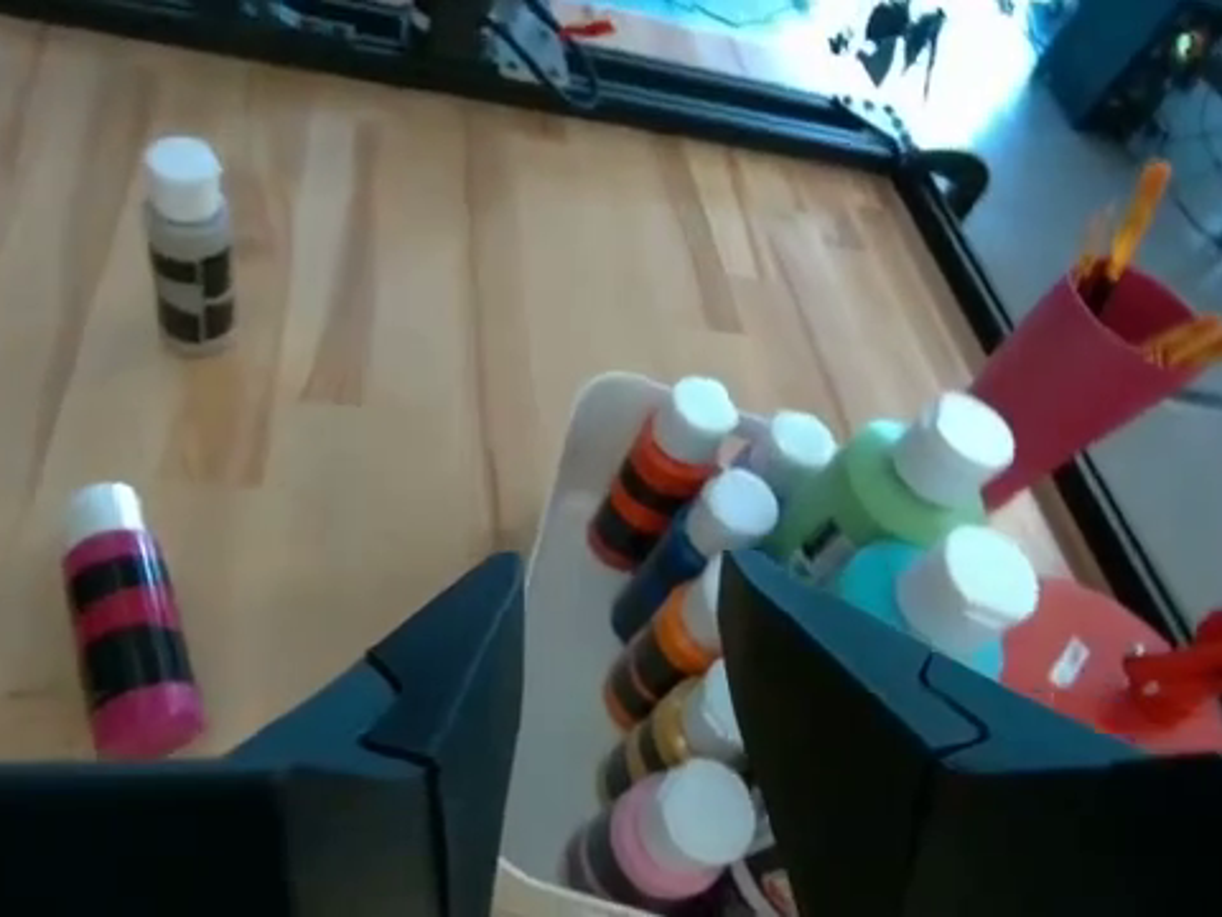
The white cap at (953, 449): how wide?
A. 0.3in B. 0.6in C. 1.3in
C. 1.3in

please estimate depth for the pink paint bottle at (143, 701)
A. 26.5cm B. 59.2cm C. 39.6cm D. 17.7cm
A. 26.5cm

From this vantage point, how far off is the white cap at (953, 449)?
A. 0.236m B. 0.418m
A. 0.236m

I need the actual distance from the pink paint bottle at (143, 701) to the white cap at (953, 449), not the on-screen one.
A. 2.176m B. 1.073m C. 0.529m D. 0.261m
D. 0.261m

